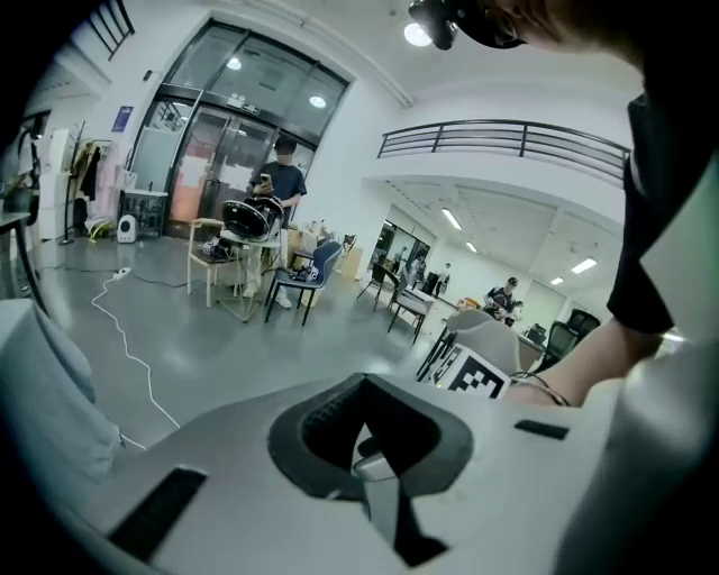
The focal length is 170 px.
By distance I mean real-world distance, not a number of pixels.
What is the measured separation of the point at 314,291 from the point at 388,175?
3036mm

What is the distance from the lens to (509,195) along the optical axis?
2068mm

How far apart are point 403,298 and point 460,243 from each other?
13.492ft

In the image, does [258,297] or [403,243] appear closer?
[258,297]

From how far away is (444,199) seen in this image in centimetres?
354.2

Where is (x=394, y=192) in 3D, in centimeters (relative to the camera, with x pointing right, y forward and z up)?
(90.2, 438.1, 273.9)

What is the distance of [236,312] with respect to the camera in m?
1.305

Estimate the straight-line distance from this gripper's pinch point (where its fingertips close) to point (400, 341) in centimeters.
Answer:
201.0

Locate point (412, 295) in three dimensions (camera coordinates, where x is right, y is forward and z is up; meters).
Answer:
(0.766, 2.547, -0.102)

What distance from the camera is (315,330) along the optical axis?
156.9 centimetres

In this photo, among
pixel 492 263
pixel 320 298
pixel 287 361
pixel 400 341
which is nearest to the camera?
pixel 287 361

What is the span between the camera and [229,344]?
0.980m

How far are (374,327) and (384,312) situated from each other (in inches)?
26.04

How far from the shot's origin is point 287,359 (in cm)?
110.2

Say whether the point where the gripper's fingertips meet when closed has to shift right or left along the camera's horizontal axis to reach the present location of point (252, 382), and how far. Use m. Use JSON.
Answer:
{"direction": "left", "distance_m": 0.658}

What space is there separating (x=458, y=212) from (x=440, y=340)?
3747 millimetres

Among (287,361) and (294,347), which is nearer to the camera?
(287,361)

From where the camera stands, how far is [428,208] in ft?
14.855

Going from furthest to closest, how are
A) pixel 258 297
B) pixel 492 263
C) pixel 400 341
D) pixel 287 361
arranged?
pixel 492 263, pixel 400 341, pixel 258 297, pixel 287 361

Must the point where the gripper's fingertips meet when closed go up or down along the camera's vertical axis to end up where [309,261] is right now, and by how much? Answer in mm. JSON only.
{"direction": "up", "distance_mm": 544}

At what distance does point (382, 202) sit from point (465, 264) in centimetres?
314.1

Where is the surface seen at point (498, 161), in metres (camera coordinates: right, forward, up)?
(1.887, 1.649, 1.794)

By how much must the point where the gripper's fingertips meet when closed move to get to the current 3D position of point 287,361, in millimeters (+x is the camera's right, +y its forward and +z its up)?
(-545, 982, -456)

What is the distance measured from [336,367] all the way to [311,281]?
0.768 m

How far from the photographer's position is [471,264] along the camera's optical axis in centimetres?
473.1

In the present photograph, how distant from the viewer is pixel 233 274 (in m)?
1.584

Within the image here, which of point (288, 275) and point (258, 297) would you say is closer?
point (288, 275)
